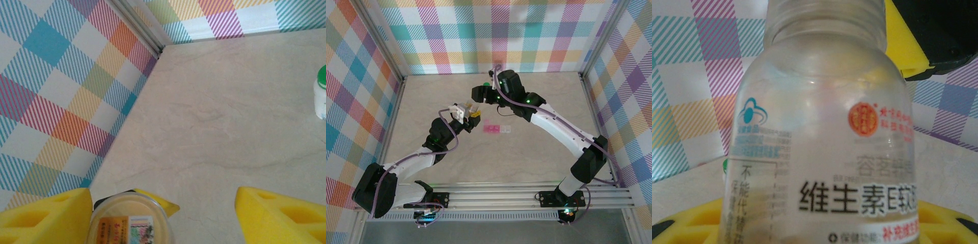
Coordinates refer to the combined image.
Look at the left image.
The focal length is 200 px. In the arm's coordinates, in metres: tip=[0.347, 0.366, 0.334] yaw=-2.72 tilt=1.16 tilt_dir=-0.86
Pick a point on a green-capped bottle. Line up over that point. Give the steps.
Green-capped bottle: pixel (321, 94)
Spot straight below the gripper: (275, 243)
Offset right in the image ≈ 0.130 m
Offset up in the image ≈ 0.176 m
Image right, in the arm's axes = (cos(yaw), sin(yaw)) = (cos(-2.72), sin(-2.72)) = (-0.912, -0.409)
Image up, in the arm's axes = (-sin(yaw), cos(yaw)) = (0.409, -0.912)
Move = offset right · image right + offset up · image up = 0.130 · (-0.912, -0.409) + 0.176 · (0.409, -0.912) = (-0.047, -0.214) m
Target = tip + move = (0.347, 0.366) + (-0.047, -0.214) = (0.300, 0.152) m
Distance to move = √((-0.047)² + (-0.214)²) = 0.219 m
Lined up already (within 0.02 m)? 0.219 ≥ 0.02, so no
